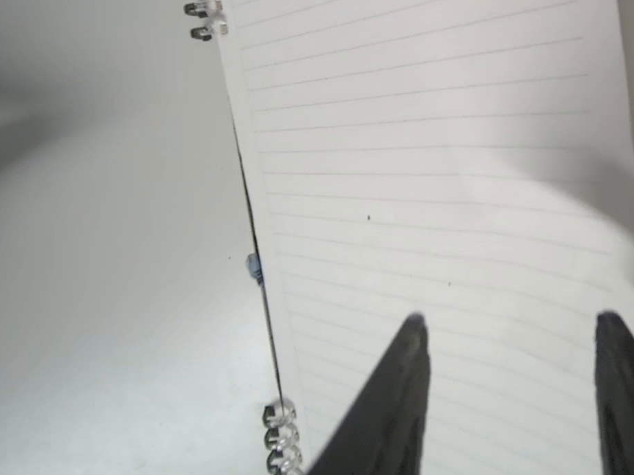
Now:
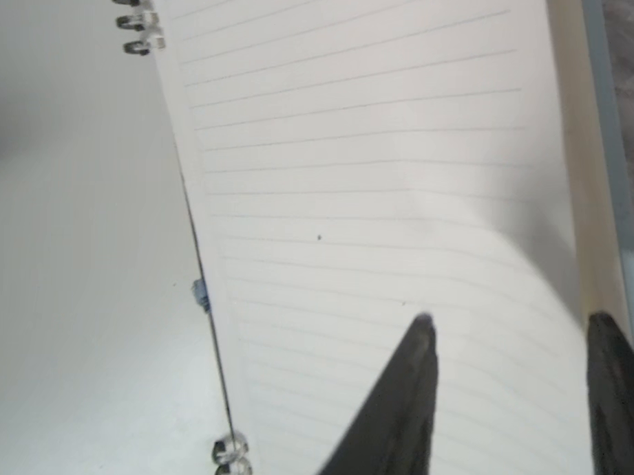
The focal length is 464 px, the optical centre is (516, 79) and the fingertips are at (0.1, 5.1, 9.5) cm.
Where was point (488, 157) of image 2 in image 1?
[546, 140]
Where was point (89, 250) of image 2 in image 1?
[152, 220]
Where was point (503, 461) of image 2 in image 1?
[566, 450]
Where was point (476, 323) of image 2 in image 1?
[523, 304]
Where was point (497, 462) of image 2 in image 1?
[560, 451]
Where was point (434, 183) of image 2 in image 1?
[486, 167]
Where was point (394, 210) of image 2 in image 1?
[445, 194]
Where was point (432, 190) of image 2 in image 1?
[484, 174]
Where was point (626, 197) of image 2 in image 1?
out of view
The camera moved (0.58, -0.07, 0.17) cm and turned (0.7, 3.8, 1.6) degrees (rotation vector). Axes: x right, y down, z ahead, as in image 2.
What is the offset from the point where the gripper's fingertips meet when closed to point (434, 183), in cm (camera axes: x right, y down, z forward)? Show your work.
Same point in image 1: (486, 167)
Lens distortion: small
With the camera's turn undone = (486, 167) rotated by (-0.7, -3.8, -1.6) degrees = (457, 175)
Shift in x = 457 − 434 = 23 px
Pixels from centre = 457 − 516 = -59 px
Depth = (focal length × move right − pixels from centre × move ahead) ÷ shift = (464 × 0.58 − (-59) × 0.17) ÷ 23 = (269.12 − (-10.03)) ÷ 23 = 279.15 ÷ 23 = 12.1 cm
Right of the camera ≈ -2.1 cm
Down from the camera ≈ 2.5 cm
Offset = (right, down, depth) − fingertips = (-2.1, 2.5, 12.1) − (0.1, 5.1, 9.5) = (-2.2, -2.6, 2.6) cm
Would closing now pinch that exact spot? no
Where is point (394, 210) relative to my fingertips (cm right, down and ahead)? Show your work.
Same point in image 1: (445, 194)
Lens distortion: small
With the camera's turn undone = (445, 194) rotated by (-0.7, -3.8, -1.6) degrees = (416, 204)
Shift in x = 416 − 394 = 22 px
Pixels from centre = 416 − 516 = -100 px
Depth = (focal length × move right − pixels from centre × move ahead) ÷ shift = (464 × 0.58 − (-100) × 0.17) ÷ 22 = (269.12 − (-17)) ÷ 22 = 286.12 ÷ 22 = 13.0 cm
Right of the camera ≈ -3.4 cm
Down from the camera ≈ 3.4 cm
Offset = (right, down, depth) − fingertips = (-3.4, 3.4, 13.0) − (0.1, 5.1, 9.5) = (-3.5, -1.7, 3.5) cm
Would closing now pinch that exact spot? no
